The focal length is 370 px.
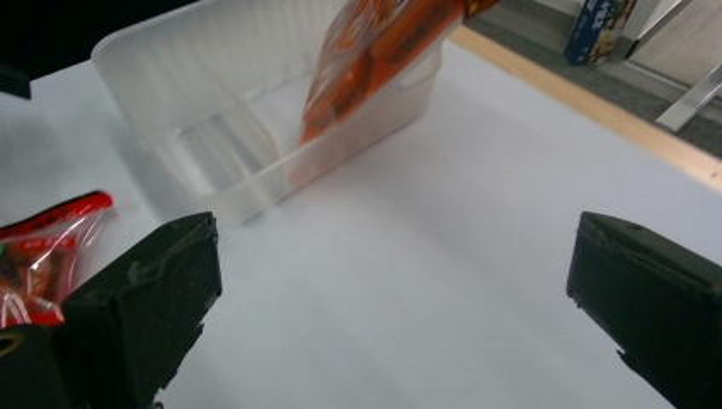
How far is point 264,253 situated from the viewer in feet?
0.863

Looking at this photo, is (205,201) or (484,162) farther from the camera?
(484,162)

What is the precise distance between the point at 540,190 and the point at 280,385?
0.758 ft

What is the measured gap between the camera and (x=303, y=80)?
0.372 meters

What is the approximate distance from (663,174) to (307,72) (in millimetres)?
326

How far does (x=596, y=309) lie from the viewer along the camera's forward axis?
0.080 m

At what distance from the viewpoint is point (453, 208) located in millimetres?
279

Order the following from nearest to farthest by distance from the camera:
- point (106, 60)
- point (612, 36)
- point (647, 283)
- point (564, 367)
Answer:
point (647, 283), point (564, 367), point (106, 60), point (612, 36)

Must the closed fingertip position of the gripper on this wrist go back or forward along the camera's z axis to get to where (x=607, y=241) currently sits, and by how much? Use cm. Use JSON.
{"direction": "back", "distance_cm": 3.5}

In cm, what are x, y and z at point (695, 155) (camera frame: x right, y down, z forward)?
(29.8, -4.3, 32.7)

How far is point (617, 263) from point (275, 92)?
339 millimetres

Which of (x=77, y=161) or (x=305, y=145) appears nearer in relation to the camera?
(x=305, y=145)

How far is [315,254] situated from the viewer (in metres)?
0.261

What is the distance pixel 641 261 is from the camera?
69 mm

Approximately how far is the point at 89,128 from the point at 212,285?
1.145 ft

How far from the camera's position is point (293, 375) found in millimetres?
217

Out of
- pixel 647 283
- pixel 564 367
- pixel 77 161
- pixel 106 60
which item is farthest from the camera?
pixel 77 161

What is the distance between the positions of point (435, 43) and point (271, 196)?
152 mm

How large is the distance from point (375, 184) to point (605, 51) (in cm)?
150.4

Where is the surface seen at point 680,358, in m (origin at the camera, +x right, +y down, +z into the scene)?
(0.055, 0.027, 0.063)

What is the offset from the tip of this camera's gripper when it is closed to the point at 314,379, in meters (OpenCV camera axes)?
(-0.036, 0.096, 0.104)

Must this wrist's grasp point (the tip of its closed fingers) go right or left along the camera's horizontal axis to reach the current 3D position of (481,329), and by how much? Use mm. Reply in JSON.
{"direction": "right", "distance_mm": 66}

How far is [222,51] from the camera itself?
31.4 cm

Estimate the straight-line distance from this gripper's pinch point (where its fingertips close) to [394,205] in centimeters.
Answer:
17.0

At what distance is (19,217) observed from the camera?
0.945ft

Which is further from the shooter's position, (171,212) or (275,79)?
(275,79)

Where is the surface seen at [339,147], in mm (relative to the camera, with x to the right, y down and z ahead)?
(-16, -43, 283)
